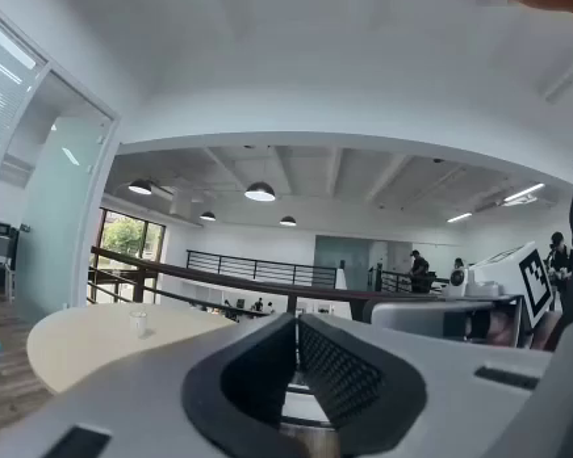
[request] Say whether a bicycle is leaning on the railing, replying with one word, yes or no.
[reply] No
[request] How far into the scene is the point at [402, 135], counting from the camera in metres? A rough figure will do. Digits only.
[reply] 1.3
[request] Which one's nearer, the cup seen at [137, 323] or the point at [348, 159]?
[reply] cup seen at [137, 323]
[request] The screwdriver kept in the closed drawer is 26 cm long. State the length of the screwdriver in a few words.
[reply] 26 cm long
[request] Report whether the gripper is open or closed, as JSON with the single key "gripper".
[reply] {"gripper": "closed"}
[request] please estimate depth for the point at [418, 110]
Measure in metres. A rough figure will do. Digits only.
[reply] 1.3
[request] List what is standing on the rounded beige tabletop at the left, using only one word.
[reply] Glass
